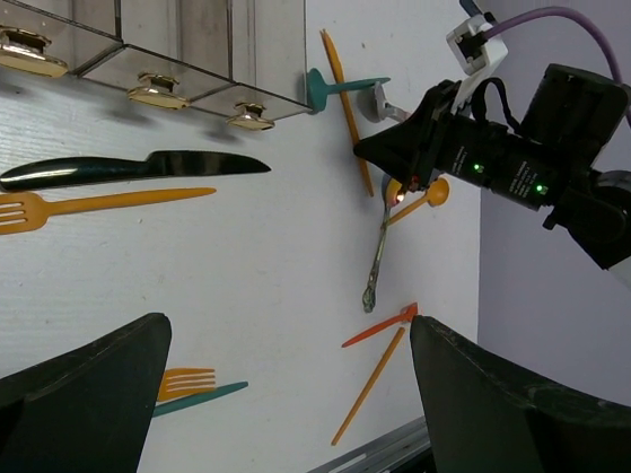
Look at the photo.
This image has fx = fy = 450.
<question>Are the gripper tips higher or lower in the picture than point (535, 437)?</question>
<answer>higher</answer>
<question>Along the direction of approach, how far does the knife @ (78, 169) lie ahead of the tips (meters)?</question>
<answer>0.148 meters</answer>
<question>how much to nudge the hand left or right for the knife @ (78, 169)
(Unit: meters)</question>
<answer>0.141 meters to the left</answer>
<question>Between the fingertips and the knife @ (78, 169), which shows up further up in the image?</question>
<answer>the knife @ (78, 169)</answer>
